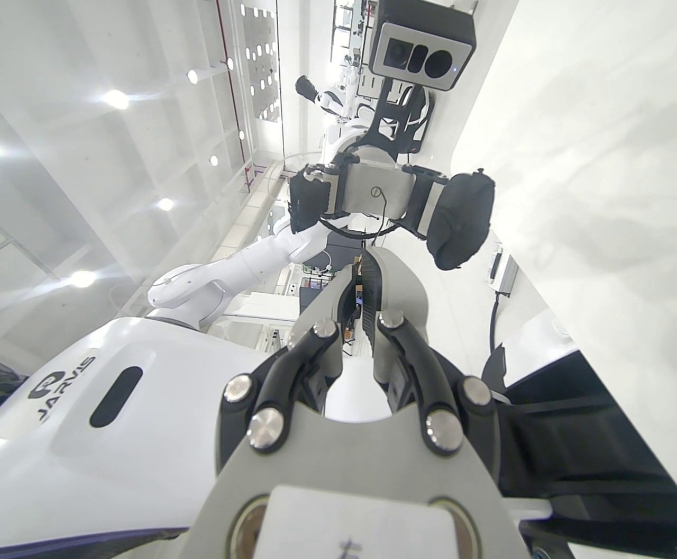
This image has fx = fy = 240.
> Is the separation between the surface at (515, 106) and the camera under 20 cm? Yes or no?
no
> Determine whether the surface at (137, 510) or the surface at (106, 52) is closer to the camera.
surface at (137, 510)
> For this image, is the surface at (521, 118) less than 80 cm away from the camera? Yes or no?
yes
